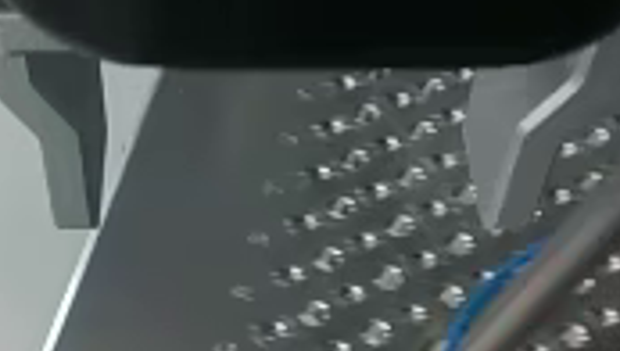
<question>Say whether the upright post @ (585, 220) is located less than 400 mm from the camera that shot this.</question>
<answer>Yes</answer>
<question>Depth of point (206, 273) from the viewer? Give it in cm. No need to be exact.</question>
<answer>34</answer>
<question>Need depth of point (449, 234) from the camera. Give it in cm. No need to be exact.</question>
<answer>37</answer>
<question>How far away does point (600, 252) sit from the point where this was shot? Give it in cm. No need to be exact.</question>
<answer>23</answer>
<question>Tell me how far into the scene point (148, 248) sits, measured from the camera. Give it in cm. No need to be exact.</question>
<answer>34</answer>
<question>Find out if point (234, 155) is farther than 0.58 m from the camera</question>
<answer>No</answer>
